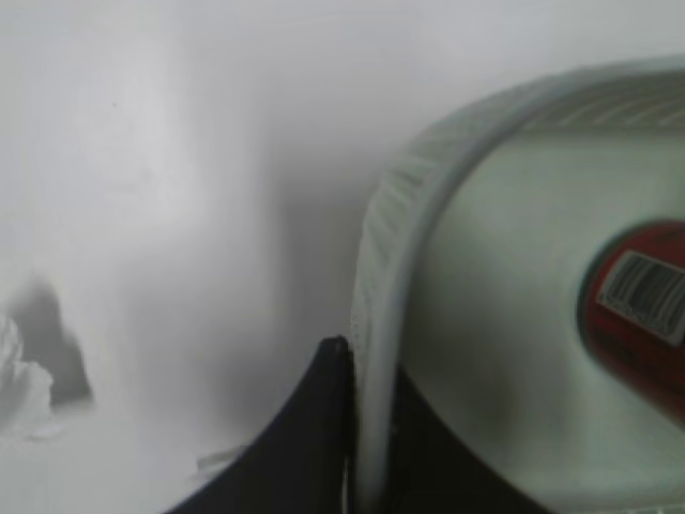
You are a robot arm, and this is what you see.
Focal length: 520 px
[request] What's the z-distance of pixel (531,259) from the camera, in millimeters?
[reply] 169
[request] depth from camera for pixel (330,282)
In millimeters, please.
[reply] 187
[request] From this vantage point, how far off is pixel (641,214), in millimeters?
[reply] 174
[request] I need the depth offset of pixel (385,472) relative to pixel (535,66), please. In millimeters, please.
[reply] -113
